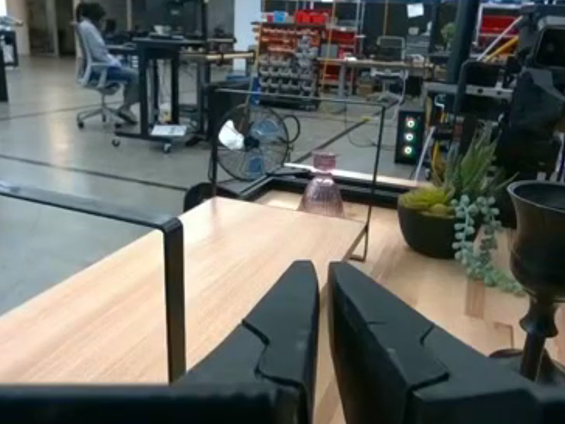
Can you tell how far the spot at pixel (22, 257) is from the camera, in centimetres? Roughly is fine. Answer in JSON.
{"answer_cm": 223}
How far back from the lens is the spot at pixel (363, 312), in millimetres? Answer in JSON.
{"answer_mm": 81}
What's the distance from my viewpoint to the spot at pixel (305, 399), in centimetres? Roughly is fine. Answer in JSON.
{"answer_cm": 6}
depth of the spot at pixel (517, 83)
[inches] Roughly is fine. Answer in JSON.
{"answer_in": 21}
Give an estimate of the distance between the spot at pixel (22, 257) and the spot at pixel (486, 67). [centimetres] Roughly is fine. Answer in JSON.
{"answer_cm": 221}
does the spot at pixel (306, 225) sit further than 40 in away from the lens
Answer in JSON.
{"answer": false}
